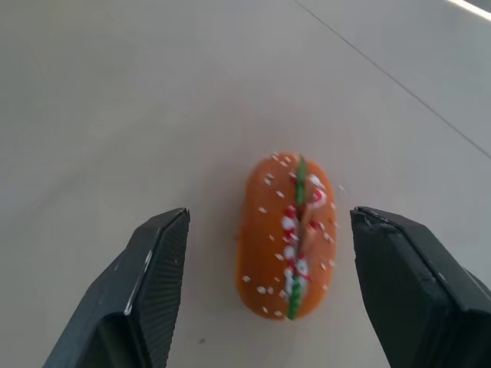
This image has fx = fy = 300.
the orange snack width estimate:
4.7 cm
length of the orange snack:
7.7 cm
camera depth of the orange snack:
13.0 cm
